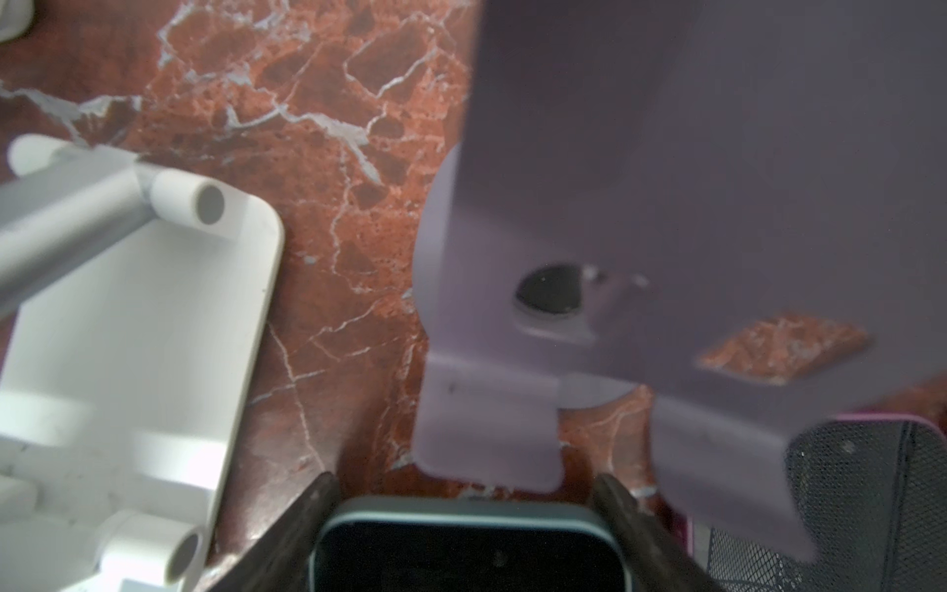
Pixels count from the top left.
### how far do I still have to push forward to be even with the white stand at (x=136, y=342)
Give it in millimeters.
17 mm

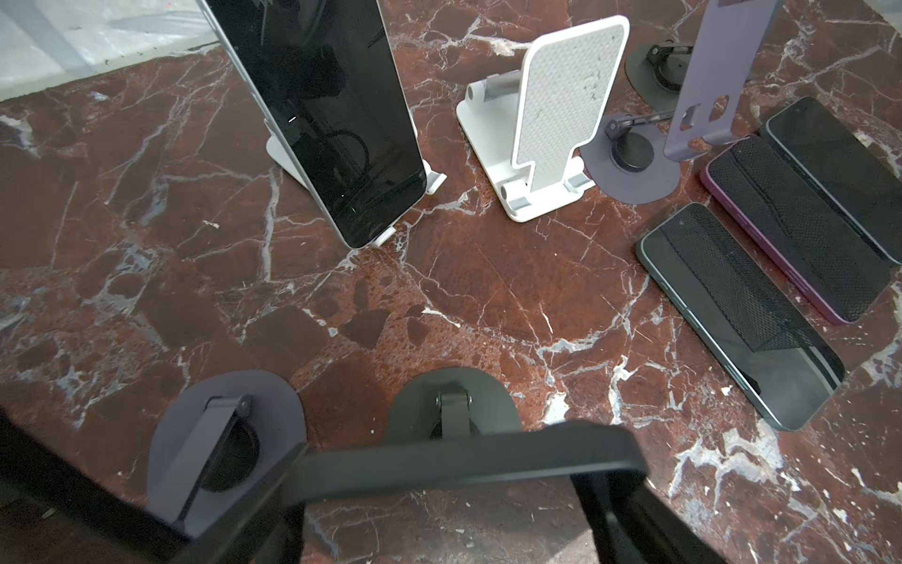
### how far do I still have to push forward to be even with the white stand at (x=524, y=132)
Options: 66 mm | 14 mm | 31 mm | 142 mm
142 mm

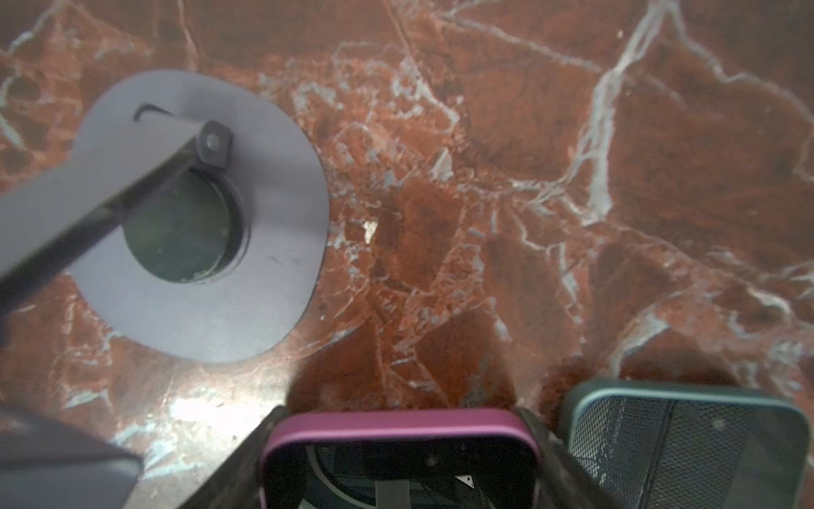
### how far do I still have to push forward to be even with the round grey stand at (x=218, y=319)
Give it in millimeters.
14 mm

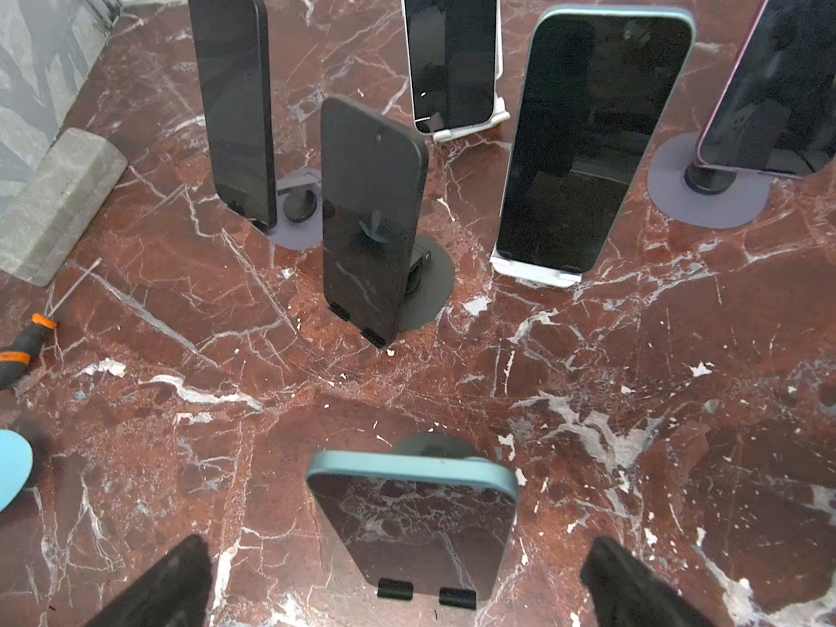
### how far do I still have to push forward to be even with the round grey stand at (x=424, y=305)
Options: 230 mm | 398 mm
230 mm

